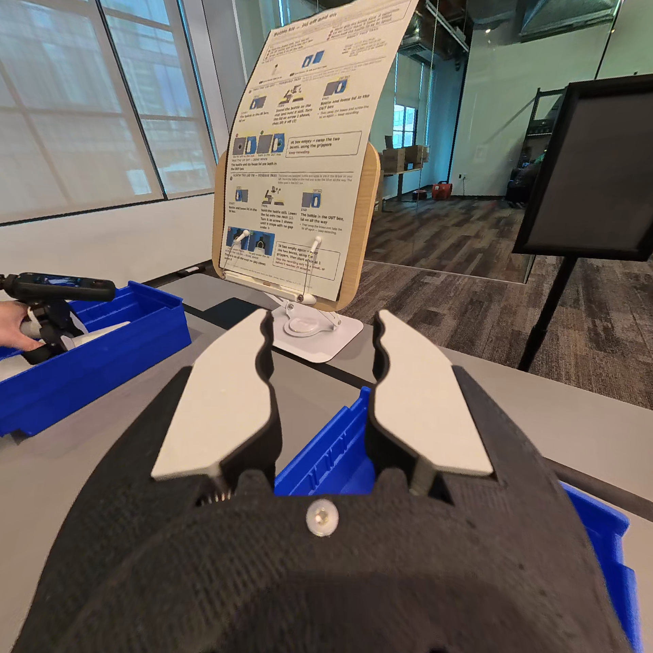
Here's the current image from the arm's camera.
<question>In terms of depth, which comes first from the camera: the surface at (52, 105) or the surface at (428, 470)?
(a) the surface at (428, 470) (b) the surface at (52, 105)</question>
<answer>(a) the surface at (428, 470)</answer>
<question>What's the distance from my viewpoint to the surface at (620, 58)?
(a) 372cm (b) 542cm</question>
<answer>(a) 372cm</answer>
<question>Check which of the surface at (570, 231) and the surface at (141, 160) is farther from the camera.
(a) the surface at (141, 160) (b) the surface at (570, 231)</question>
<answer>(a) the surface at (141, 160)</answer>
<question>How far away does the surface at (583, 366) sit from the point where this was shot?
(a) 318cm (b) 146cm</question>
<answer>(b) 146cm</answer>
